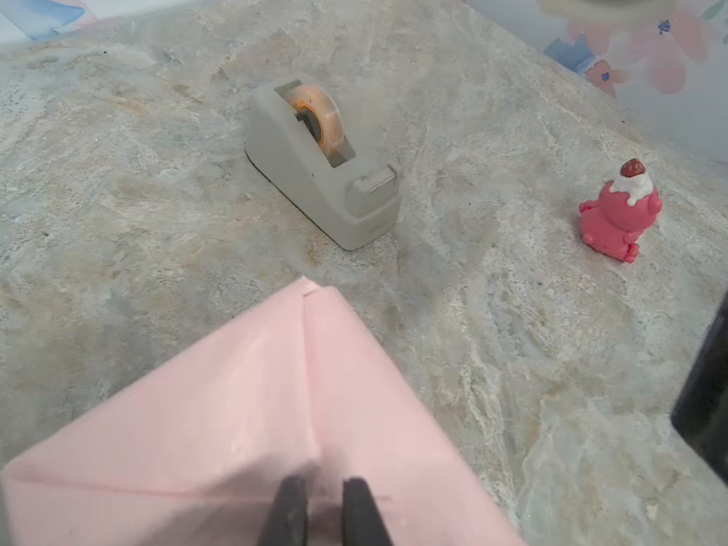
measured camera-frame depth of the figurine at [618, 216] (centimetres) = 32.8
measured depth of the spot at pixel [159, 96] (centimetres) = 34.9
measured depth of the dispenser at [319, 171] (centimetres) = 29.3
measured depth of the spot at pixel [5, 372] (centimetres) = 22.1
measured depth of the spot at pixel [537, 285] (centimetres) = 32.6
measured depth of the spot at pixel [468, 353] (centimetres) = 28.3
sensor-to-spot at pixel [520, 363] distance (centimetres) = 28.9
